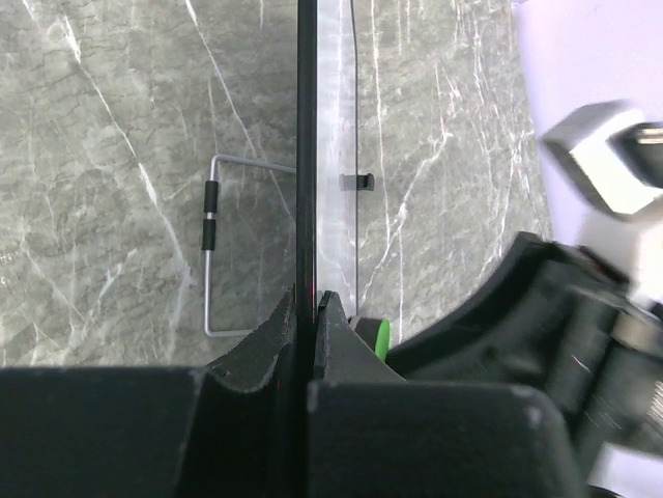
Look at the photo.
Find the depth of the spot at pixel [481, 303]. I need it in inches. Digits only.
Answer:
7.6
depth from camera for the spot at pixel [561, 335]
I need it in inches. Digits only.
Answer:
5.6
I'm trying to figure out if the spot at pixel [205, 295] or the spot at pixel [388, 169] is closer to the camera. Which?
Answer:
spot at pixel [205, 295]
The spot at pixel [588, 430] to the spot at pixel [481, 303], how far (inches)? Digits only.
Answer:
2.6
The spot at pixel [570, 43] vs the spot at pixel [67, 243], which is nearer the lens?
Answer:
spot at pixel [67, 243]
Depth to the spot at pixel [588, 430], please. I need it in inches. Digits only.
Answer:
5.7
Determine the distance from the spot at pixel [67, 243] to the spot at pixel [388, 169]. I need it in inches. Digits only.
Answer:
13.0
From the spot at pixel [205, 295], how far is the spot at pixel [561, 335] (inches)? Digits only.
Answer:
10.6
